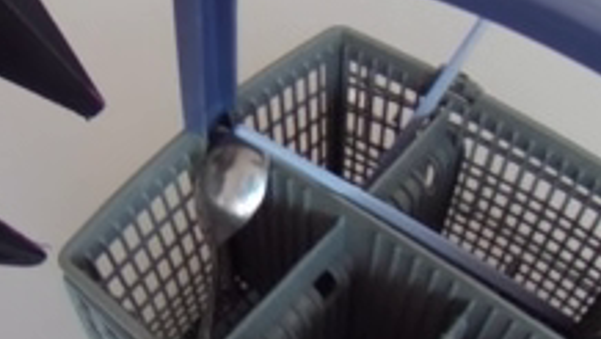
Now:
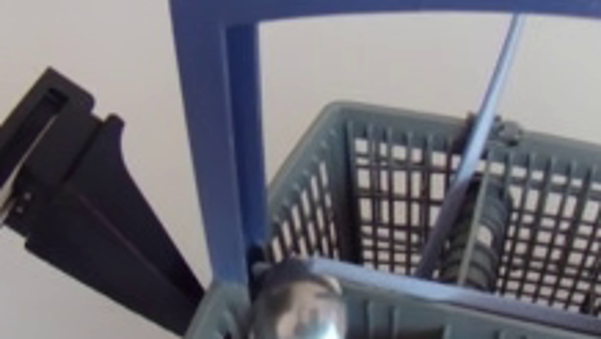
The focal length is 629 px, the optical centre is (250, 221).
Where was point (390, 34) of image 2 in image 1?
[381, 3]
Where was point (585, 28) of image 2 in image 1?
hidden
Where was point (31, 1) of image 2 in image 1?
out of view
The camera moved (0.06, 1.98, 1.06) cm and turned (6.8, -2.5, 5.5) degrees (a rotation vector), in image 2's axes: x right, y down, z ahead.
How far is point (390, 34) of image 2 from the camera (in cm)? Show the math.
Match in image 1: (381, 3)
Lens distortion: too large to triangulate
Estimated depth ≈ 45.2 cm
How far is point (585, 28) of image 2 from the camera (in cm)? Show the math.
Match in image 1: hidden, so can't triangulate
Estimated depth ≈ 42.4 cm
